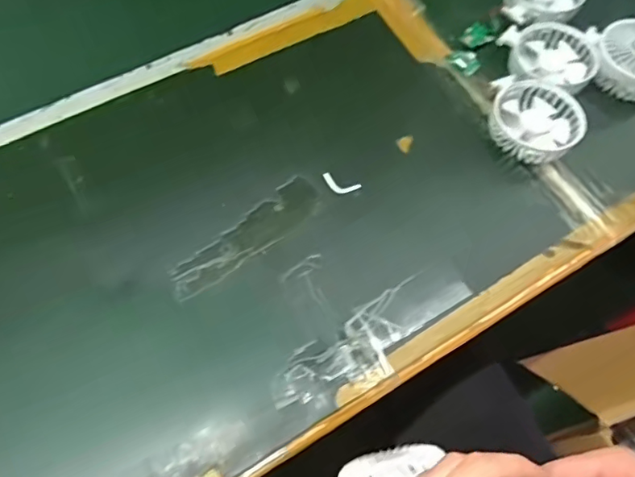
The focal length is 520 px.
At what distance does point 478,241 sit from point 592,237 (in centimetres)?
11.5

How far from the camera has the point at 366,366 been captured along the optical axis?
1.459 feet

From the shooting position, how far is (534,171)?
52.7 centimetres

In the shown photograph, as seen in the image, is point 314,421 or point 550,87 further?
point 550,87

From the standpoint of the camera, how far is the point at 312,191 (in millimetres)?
511

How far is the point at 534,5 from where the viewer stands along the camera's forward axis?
59.9cm

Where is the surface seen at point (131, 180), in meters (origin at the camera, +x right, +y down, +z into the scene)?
(-0.183, -0.057, 0.514)

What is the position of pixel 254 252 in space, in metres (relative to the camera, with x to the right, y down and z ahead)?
(-0.059, 0.013, 0.486)

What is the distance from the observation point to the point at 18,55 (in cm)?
142.7

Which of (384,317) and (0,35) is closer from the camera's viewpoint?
(384,317)

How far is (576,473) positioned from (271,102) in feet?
1.450

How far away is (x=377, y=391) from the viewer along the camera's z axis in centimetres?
43.9

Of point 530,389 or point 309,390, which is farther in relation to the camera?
point 530,389

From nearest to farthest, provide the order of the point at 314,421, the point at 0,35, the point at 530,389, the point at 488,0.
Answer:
the point at 314,421
the point at 488,0
the point at 530,389
the point at 0,35

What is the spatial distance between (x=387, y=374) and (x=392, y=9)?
1.364ft

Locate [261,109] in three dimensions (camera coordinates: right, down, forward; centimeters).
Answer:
(-6.0, -13.8, 56.2)

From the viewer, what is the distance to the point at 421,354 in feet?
1.486

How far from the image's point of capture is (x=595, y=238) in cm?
49.6

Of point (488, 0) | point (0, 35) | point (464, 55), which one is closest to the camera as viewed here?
point (464, 55)

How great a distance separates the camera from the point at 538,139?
511 mm

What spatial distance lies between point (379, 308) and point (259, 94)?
270mm

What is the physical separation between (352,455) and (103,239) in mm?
369

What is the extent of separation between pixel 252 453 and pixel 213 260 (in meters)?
0.171
